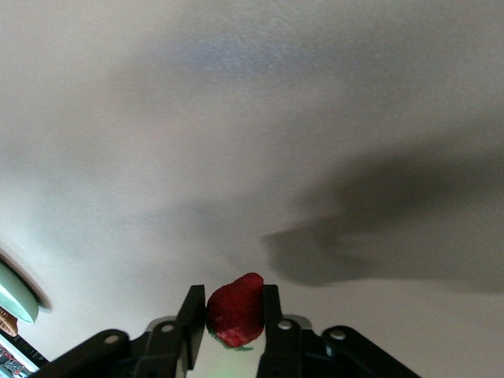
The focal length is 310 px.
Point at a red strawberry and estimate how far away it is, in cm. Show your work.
Location: (235, 316)
Opposite edges: (235, 281), (235, 346)
Apparent size = 346 - 281 = 65 px
Actual size ≈ 3.0 cm
Distance = focal length × actual size / apparent size = 310 × 3.0 / 65 = 14.3 cm
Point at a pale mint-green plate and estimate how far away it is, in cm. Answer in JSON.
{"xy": [18, 299], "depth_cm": 50.4}
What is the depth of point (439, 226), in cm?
11.8
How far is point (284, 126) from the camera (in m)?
0.125
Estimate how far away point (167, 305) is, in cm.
28.8
